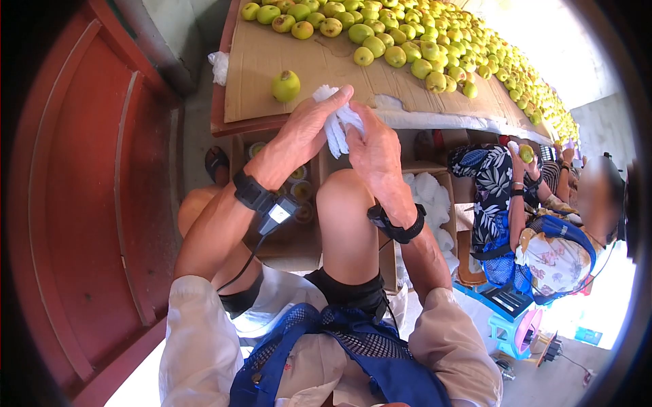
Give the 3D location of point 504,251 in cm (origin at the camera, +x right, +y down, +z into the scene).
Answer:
(62.1, 13.9, 50.5)

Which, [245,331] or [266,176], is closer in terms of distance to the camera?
[266,176]

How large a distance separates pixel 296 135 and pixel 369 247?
9.66 inches

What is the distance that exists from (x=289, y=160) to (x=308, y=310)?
32.2 cm

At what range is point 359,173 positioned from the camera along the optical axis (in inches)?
11.39

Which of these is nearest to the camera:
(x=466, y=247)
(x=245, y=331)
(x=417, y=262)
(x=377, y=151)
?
(x=377, y=151)

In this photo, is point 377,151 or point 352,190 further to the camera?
point 352,190

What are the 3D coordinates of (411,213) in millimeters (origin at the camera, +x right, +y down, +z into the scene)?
(131, 4, 294)

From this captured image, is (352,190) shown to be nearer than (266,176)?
No

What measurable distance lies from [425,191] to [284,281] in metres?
0.49

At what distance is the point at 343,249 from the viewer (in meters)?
0.38

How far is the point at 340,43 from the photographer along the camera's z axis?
437 mm

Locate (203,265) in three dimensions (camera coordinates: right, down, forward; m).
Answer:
(-0.176, 0.080, 0.261)

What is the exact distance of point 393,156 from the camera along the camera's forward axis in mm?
275

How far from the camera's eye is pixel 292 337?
25.5 centimetres

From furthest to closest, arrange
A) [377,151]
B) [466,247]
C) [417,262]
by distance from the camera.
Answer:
[466,247], [417,262], [377,151]

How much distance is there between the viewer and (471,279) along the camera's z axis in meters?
0.67

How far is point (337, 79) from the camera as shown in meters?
0.43

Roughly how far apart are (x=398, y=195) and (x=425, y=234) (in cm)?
8.8

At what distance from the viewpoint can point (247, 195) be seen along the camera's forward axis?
26.2 centimetres

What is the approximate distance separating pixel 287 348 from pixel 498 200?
710 mm

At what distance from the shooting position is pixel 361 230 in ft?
1.20

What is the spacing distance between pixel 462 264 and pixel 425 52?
0.78 m
